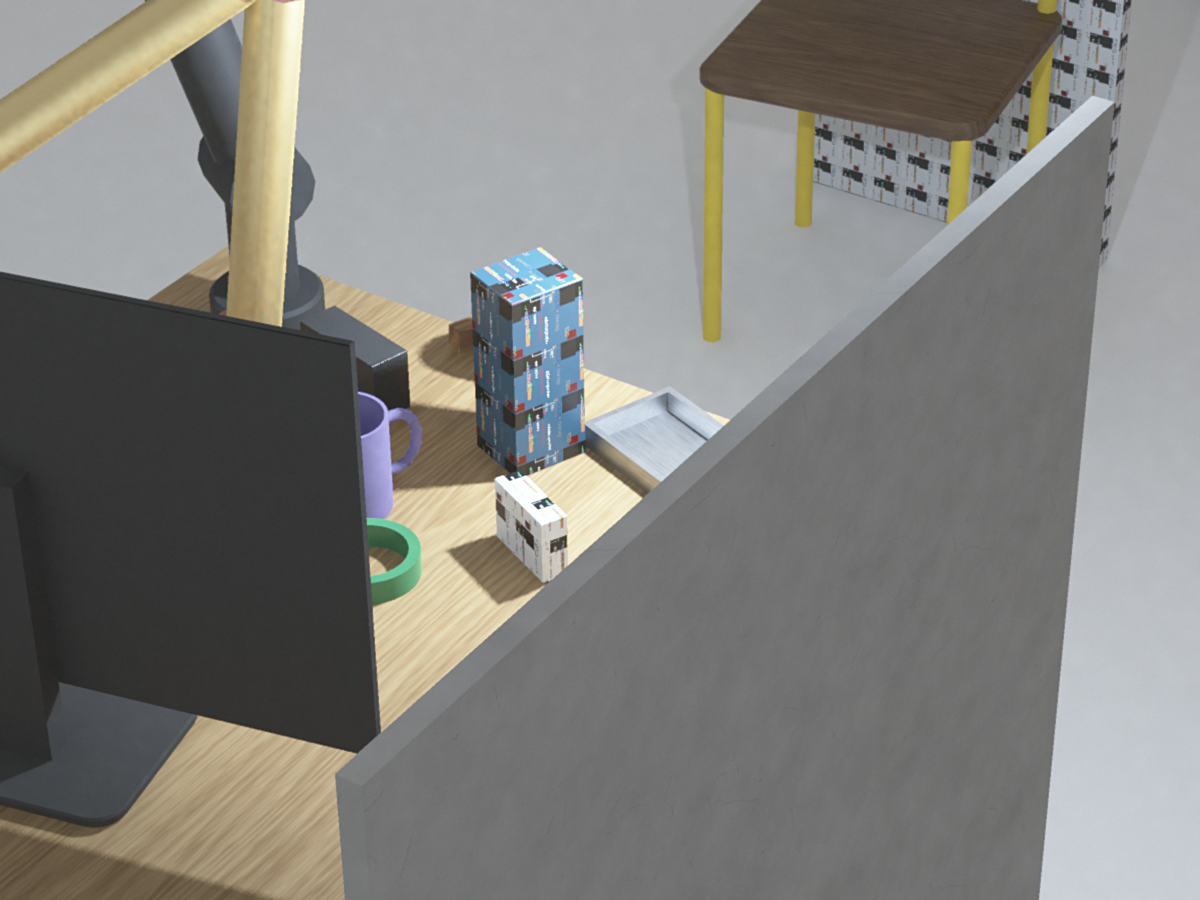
The segment joining the tray at (650, 436) and the box at (528, 361) has a length of 17 centimetres.
Looking through the camera, the spot at (545, 509) is about 266 centimetres away.
The vector from the spot at (774, 750) to the spot at (81, 755) has a length of 58 centimetres.
In terms of distance to the camera, between the spot at (774, 750) and the box at (528, 361) the larger belongs to the box at (528, 361).
The camera's distance to the spot at (148, 326) comes out to 221 centimetres.
